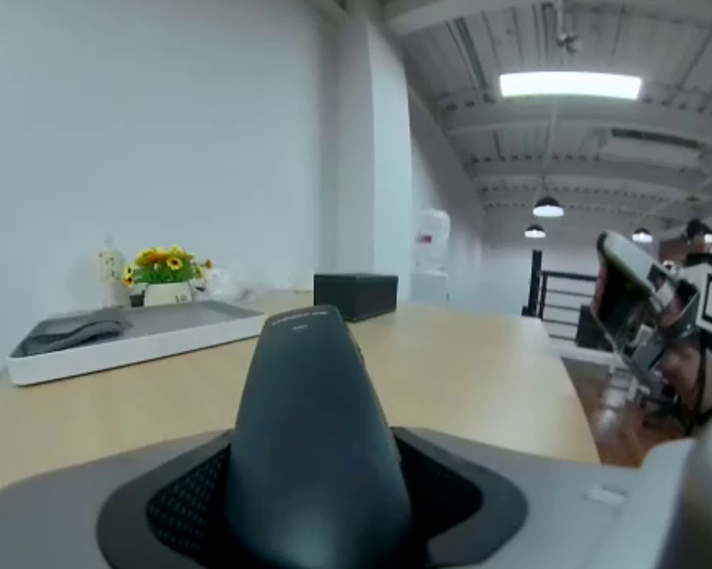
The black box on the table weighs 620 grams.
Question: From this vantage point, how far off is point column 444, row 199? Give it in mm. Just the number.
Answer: 2863

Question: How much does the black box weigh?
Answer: The black box weighs 620 grams.

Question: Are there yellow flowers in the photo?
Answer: Yes, there are yellow flowers in a pot near the wall.

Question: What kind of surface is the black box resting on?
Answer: A light wooden tabletop

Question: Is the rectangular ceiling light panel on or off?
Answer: The rectangular ceiling light panel is on.

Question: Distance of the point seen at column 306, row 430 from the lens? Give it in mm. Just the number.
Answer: 82

